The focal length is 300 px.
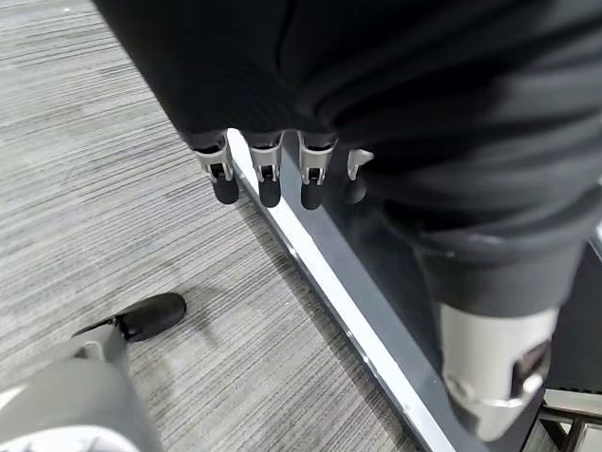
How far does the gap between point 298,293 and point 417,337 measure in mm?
263

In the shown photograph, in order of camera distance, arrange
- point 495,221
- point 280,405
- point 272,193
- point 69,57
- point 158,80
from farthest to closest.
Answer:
1. point 69,57
2. point 280,405
3. point 272,193
4. point 158,80
5. point 495,221

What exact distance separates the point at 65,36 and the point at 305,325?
32.30 inches

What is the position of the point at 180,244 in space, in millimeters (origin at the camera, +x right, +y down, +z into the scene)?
(-246, 39, 618)

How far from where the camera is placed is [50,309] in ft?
1.68

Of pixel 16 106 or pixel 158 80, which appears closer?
pixel 158 80

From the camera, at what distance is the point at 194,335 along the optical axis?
572 mm

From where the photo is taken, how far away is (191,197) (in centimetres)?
65.6

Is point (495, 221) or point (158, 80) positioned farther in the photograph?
point (158, 80)

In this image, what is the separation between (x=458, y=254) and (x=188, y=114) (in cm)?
8.1

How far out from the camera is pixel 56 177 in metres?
0.58

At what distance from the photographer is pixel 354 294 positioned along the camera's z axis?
0.54m

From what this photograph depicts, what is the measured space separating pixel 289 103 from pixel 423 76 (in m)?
0.04

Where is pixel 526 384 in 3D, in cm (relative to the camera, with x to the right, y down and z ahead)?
(5.1, 3.6, 6.4)

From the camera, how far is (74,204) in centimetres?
57.8

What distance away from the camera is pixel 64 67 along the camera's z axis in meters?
0.65

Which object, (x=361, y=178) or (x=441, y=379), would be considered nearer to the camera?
(x=361, y=178)

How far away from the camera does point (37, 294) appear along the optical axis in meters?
0.51

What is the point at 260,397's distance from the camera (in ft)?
1.89

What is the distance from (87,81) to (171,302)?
20.00 inches

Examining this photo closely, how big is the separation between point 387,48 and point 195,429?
0.65 metres

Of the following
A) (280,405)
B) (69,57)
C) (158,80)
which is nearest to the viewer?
(158,80)

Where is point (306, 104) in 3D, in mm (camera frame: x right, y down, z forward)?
(1, -29, 73)
